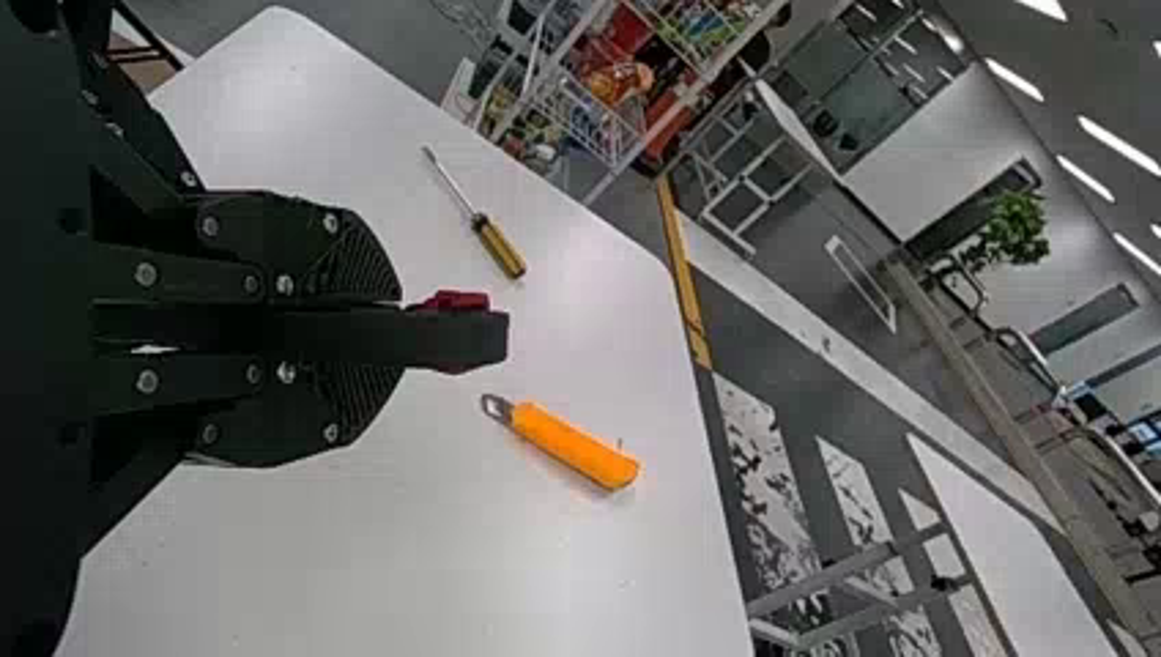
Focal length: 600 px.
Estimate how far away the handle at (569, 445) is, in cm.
51.6
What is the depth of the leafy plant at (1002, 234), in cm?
675.2
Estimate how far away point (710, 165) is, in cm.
403.4
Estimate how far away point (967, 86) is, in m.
6.31
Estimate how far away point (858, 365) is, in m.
4.05
